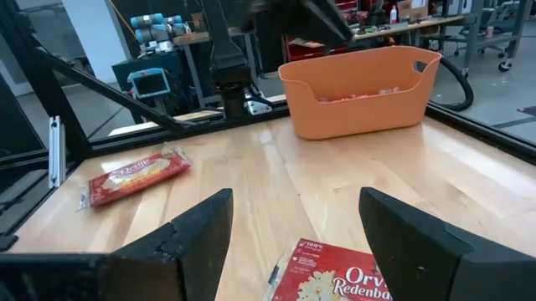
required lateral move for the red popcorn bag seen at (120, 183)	Left.
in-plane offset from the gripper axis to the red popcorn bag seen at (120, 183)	25.3cm to the left and 14.6cm down.
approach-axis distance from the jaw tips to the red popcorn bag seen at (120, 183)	29.4cm.
